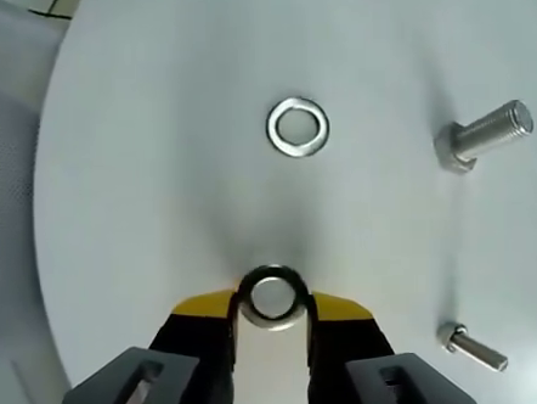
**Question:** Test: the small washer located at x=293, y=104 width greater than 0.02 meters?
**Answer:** Yes

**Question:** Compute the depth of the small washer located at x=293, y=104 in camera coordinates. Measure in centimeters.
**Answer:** 13.8

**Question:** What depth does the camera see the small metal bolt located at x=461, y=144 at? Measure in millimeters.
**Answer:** 113

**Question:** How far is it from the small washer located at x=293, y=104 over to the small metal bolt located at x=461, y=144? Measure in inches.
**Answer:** 4.0

